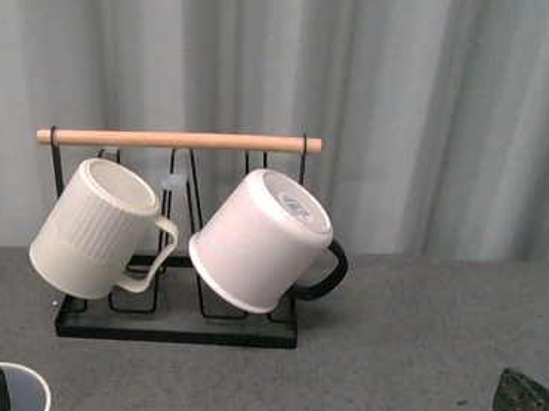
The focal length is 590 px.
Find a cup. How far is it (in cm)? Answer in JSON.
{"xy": [104, 215], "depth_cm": 46.1}
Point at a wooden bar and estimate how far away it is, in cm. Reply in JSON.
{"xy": [117, 139], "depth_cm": 52.1}
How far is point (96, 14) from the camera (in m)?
0.584
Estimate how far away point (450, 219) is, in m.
0.705
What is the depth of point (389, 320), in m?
0.579
